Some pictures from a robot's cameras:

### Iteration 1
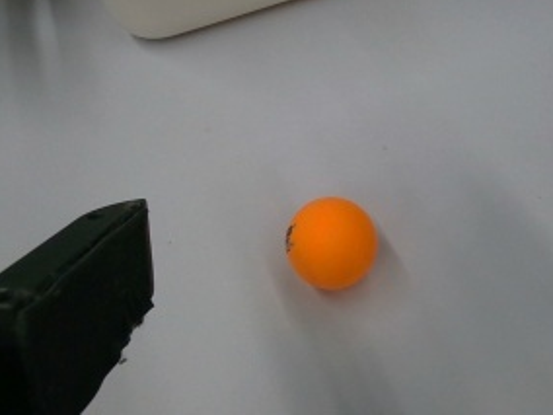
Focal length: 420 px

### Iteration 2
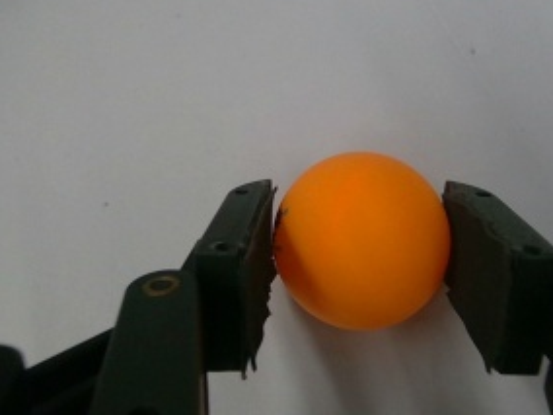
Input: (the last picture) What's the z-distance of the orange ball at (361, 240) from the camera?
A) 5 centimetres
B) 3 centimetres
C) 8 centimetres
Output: C
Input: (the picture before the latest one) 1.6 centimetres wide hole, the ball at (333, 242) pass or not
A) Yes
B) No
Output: B
